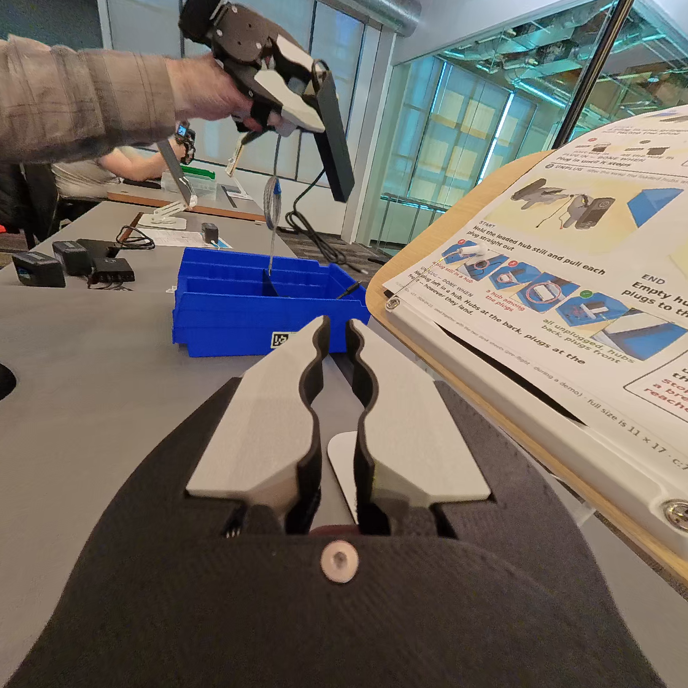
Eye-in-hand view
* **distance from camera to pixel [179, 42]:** 3.64 m
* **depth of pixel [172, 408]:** 0.34 m
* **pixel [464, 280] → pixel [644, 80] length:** 5.50 m
